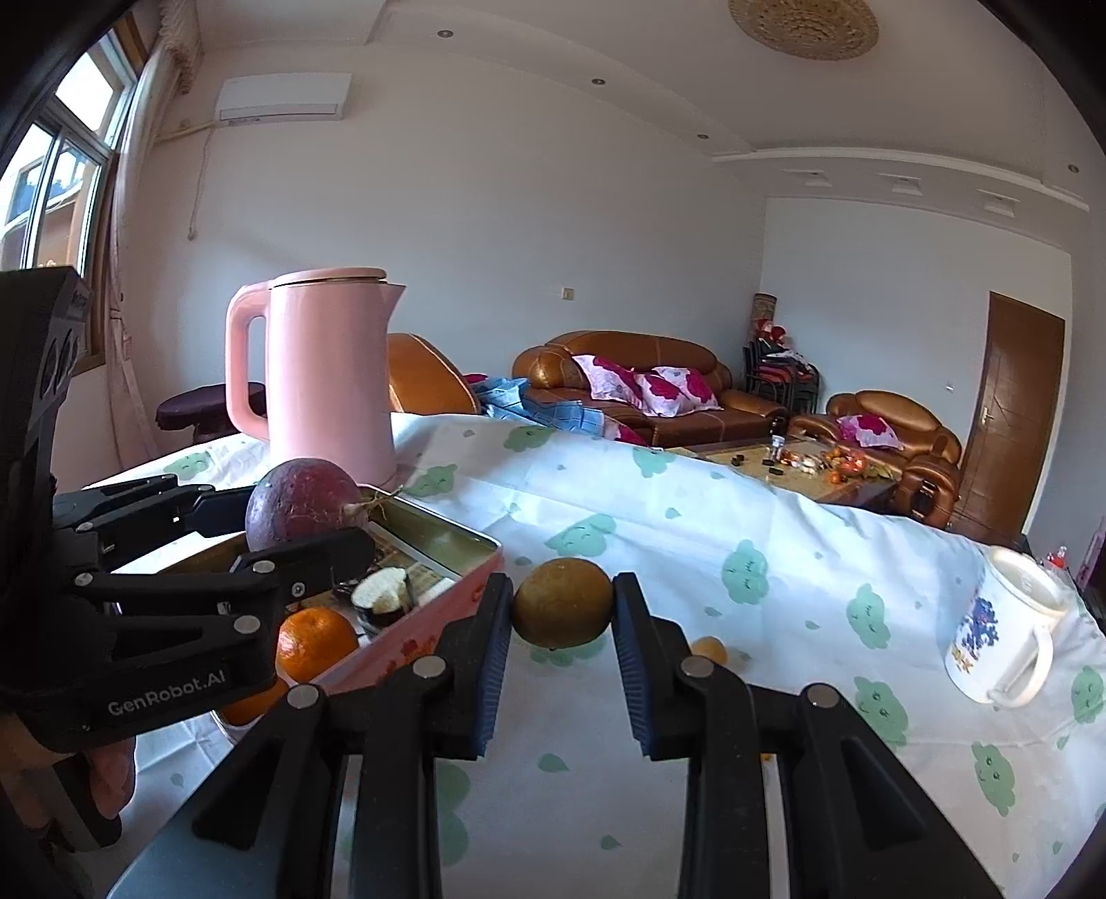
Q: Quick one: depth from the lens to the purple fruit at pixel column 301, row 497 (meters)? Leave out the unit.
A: 0.129
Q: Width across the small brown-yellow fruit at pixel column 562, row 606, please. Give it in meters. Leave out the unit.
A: 0.026
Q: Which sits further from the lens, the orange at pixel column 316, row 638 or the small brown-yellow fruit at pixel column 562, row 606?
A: orange
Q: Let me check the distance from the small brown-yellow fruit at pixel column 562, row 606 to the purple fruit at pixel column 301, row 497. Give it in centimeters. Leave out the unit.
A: 9.7
